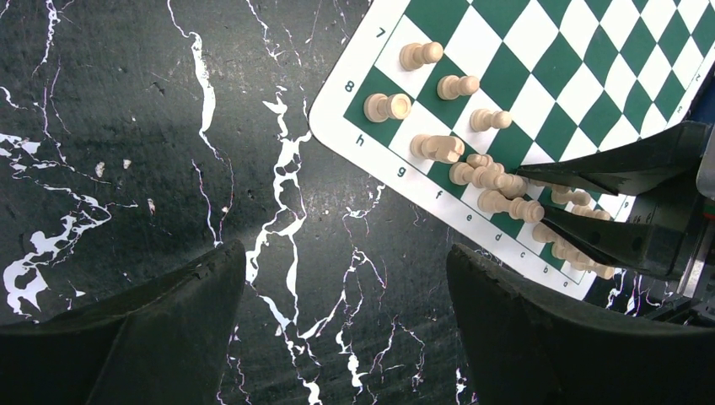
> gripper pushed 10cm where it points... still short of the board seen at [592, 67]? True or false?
true
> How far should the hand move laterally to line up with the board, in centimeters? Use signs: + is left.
-20.1
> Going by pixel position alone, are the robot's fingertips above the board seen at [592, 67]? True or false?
false
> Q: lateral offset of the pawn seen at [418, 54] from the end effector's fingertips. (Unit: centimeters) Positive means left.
-4.2
